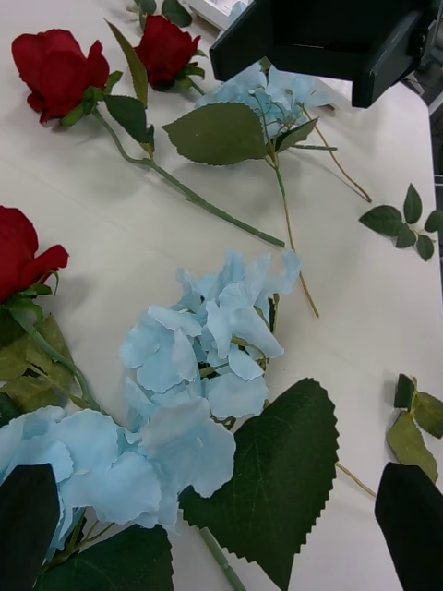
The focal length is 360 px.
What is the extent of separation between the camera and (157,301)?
12.07 inches

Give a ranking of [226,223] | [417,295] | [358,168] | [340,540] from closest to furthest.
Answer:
[340,540] < [226,223] < [417,295] < [358,168]

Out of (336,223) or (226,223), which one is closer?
(226,223)

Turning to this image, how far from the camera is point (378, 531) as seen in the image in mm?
281

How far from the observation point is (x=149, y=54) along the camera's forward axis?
43.0 centimetres

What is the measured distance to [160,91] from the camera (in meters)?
0.465

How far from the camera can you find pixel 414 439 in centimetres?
33.3

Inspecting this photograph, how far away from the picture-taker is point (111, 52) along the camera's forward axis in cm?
46.5

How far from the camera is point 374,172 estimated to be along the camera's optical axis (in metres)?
0.594

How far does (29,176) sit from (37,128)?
6.6 centimetres

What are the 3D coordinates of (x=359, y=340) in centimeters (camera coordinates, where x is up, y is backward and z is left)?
(-4.7, -38.1, -14.8)

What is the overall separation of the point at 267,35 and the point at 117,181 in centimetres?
18.6

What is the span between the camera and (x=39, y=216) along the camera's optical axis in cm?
30.2

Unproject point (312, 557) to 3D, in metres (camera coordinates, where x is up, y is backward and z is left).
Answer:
(-0.184, -0.252, -0.065)

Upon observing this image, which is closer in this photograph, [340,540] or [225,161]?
[340,540]

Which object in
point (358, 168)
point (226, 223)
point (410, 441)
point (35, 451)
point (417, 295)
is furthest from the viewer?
point (358, 168)

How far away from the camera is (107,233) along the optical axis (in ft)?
1.053

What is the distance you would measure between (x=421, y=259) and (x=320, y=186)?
179 millimetres

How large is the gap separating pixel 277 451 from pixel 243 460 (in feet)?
0.053

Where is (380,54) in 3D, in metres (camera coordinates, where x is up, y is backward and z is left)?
(0.120, -0.178, -0.080)

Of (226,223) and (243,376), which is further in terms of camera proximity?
(226,223)

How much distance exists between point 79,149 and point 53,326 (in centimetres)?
19.8

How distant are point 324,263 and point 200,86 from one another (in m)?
0.313
